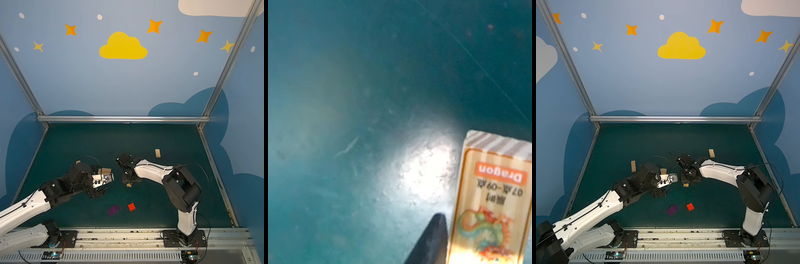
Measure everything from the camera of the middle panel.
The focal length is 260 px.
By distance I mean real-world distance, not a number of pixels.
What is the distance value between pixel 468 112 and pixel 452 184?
0.102ft

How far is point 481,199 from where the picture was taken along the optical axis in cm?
9.6

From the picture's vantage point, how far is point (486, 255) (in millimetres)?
104

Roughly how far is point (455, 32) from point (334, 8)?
0.05 m

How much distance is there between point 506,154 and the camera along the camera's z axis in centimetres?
8.7

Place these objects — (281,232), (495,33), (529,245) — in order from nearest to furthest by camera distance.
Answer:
(495,33), (529,245), (281,232)

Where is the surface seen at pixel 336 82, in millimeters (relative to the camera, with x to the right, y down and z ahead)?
(-24, -20, 119)

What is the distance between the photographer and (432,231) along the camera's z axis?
3.61 inches

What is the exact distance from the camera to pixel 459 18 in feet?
0.29

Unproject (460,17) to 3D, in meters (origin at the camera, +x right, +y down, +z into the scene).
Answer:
(0.021, -0.039, 0.090)

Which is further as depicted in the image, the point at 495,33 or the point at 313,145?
the point at 313,145

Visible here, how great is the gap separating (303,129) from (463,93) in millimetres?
71

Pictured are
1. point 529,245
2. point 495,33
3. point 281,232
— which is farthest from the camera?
point 281,232

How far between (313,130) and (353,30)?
0.04 meters

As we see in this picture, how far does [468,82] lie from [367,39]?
42 mm

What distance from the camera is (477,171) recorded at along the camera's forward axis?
0.09 metres

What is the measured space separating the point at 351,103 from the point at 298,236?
0.07 metres

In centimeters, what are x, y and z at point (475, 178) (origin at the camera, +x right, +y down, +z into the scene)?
(2.6, 1.6, 9.4)

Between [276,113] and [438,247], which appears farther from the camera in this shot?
[276,113]

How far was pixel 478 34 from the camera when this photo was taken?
8.9 cm

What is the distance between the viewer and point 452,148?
0.11 metres

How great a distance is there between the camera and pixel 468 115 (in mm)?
102

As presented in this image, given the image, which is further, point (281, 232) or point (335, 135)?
point (281, 232)
